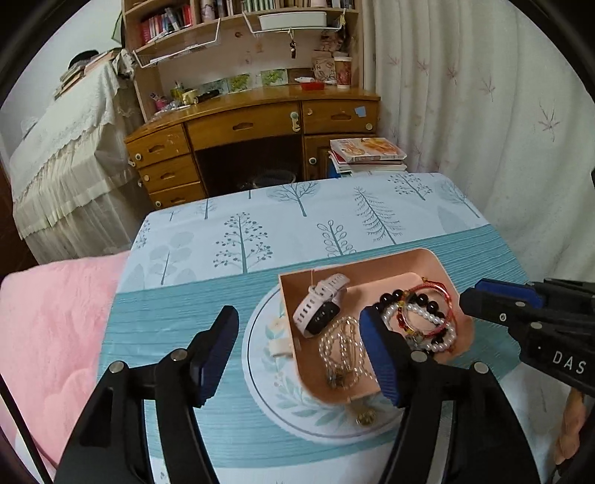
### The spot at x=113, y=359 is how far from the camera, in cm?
20.8 centimeters.

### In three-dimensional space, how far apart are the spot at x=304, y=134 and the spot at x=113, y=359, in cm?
98.1 centimeters.

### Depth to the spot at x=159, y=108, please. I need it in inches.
37.7 inches.

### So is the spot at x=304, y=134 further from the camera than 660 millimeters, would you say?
Yes.

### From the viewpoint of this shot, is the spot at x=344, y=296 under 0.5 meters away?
Yes.

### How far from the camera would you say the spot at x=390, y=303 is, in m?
0.232 meters.

